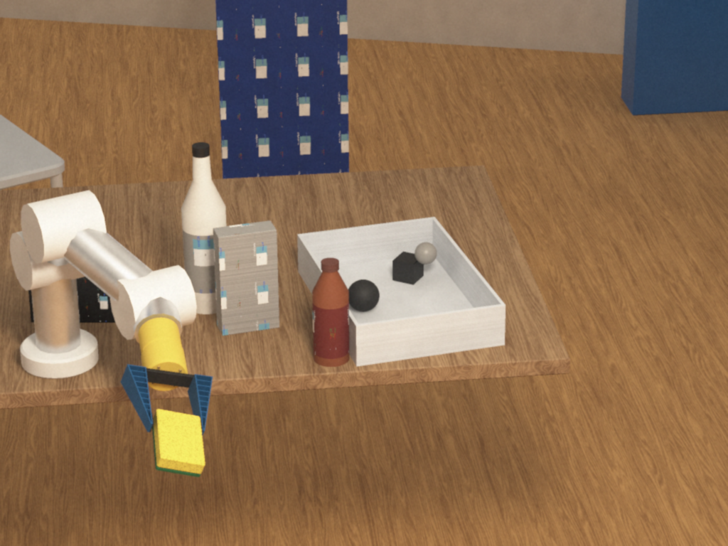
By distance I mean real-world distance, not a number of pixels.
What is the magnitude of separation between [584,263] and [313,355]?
205.6cm

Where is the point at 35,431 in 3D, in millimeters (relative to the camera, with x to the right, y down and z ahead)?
(-734, 355, 4536)

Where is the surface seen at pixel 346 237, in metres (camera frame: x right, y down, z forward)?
(-0.032, -0.065, 3.675)

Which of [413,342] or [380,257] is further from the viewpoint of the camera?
[380,257]

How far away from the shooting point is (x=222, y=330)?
11.329ft

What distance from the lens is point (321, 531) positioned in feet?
13.649

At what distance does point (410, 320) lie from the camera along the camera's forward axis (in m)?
3.347

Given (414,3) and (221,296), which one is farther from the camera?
(414,3)

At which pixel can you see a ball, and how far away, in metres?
[425,253], 3.592 metres

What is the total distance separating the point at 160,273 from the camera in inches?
125.23

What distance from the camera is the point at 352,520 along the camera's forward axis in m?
4.198

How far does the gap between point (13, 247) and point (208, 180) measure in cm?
36.5

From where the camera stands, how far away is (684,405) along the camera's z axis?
462.3cm

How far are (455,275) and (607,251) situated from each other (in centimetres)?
182.3

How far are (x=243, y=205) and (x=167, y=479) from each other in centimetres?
72.0

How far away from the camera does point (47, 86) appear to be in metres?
6.543

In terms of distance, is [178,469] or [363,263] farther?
[363,263]

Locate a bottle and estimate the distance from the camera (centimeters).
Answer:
(200, 229), 346.3 centimeters

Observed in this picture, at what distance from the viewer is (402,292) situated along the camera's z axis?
11.801 feet
